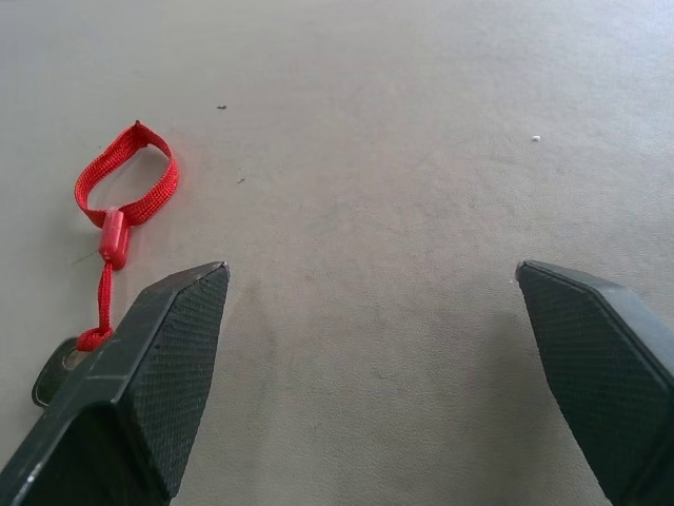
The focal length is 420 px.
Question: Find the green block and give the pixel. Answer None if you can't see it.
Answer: None

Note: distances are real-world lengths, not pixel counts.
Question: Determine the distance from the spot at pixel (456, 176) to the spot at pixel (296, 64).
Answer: 9.3 cm

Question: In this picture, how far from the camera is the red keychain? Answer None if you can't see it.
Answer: 13.9 cm

